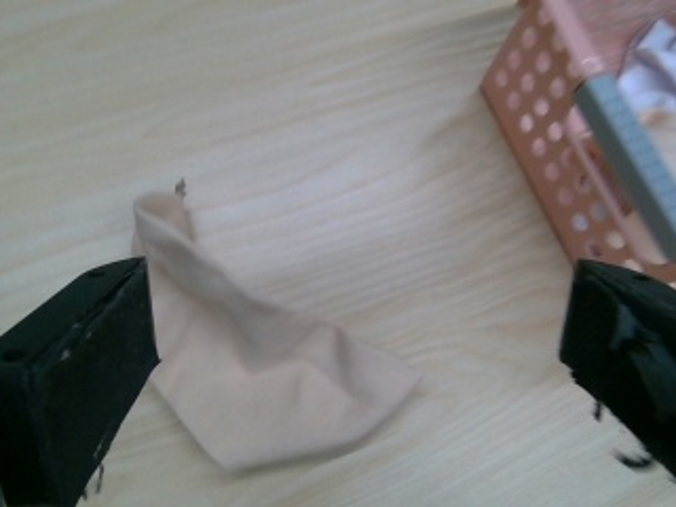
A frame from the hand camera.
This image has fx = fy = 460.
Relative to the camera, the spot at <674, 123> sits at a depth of 260 mm.
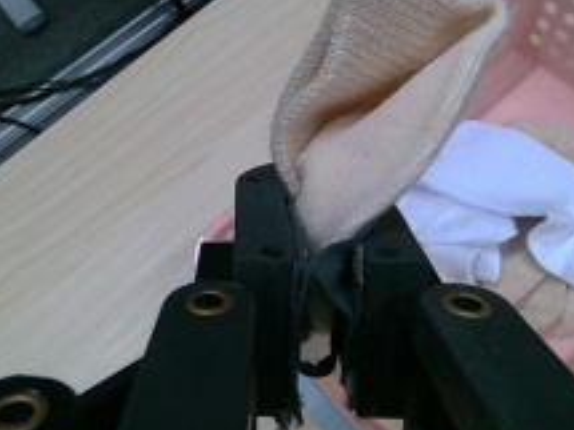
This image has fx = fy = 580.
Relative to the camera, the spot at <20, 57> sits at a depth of 1317 mm.
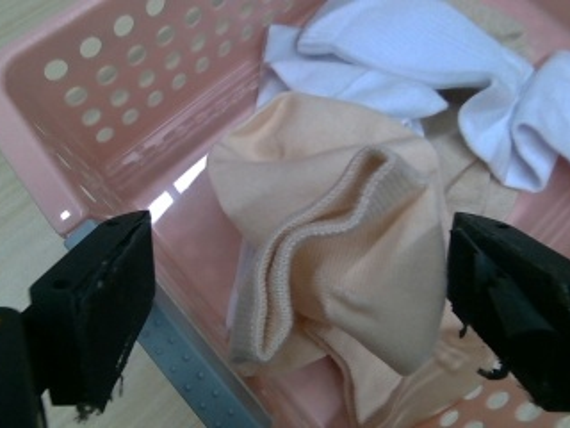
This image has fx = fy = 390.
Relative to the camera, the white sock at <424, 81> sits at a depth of 189 mm.
